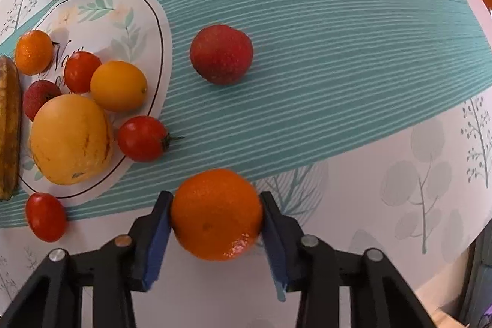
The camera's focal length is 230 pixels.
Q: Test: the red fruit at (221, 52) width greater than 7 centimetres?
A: No
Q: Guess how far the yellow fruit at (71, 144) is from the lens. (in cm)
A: 10.1 centimetres
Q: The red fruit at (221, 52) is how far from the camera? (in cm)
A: 10.9 centimetres
